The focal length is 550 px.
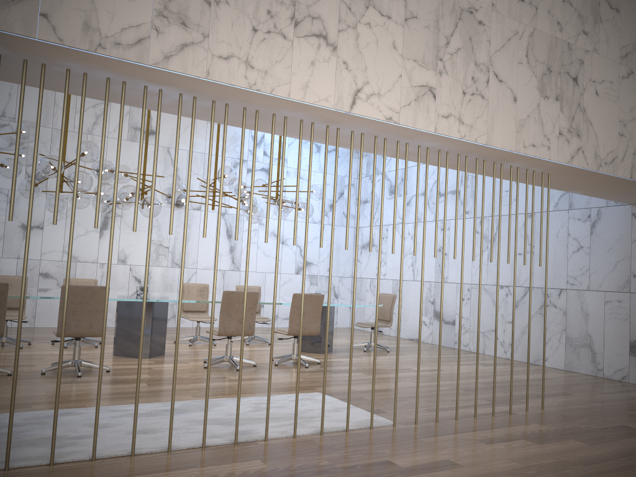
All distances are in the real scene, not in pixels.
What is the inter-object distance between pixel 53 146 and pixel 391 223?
716 centimetres

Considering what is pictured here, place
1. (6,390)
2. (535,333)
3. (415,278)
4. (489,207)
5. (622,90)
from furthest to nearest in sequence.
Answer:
(415,278)
(489,207)
(535,333)
(622,90)
(6,390)

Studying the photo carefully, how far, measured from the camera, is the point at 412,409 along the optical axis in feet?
17.5

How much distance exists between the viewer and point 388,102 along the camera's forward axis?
440cm

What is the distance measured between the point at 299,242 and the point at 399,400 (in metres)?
7.61

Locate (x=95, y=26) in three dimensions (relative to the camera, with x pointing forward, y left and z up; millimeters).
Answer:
(3301, 1331, 1271)

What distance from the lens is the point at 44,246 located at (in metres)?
10.3

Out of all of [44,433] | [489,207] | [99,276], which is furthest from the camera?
[99,276]

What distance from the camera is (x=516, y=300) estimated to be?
9406 millimetres

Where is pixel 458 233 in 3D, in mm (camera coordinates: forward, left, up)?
(10718, -2737, 91)

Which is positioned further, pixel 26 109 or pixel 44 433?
pixel 26 109

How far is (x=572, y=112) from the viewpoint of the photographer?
220 inches

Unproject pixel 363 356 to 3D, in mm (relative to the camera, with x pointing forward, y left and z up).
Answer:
(8763, -726, -1882)

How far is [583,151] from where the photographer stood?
5668 millimetres

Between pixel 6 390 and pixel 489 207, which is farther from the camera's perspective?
pixel 489 207

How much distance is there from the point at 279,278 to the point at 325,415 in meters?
7.99

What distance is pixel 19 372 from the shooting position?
238 inches

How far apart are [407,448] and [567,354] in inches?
214

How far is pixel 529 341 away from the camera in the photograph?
5560mm

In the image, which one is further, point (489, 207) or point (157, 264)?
point (157, 264)

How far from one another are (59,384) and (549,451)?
11.6 ft

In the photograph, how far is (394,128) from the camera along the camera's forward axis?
4577mm

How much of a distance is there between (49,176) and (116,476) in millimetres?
4488
